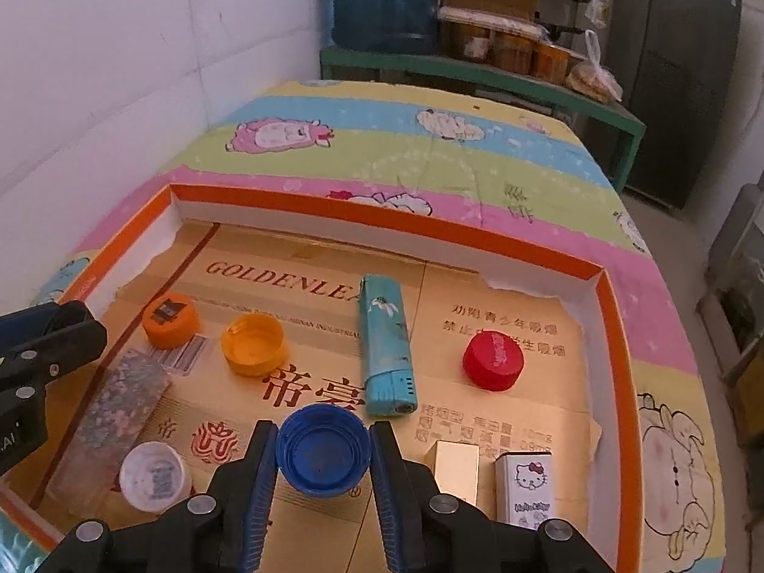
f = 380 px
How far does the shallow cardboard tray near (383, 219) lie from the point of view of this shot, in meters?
Depth: 0.218 m.
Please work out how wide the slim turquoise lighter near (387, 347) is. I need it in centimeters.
I'd say 2.3 cm.
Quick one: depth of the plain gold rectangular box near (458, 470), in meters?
About 0.130 m from the camera.
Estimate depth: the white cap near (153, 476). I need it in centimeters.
It's 13.8 cm away.
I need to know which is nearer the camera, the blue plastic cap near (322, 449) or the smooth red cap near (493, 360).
The blue plastic cap, I think.
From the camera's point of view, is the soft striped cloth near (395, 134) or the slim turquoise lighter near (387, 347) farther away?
The soft striped cloth, I'd say.
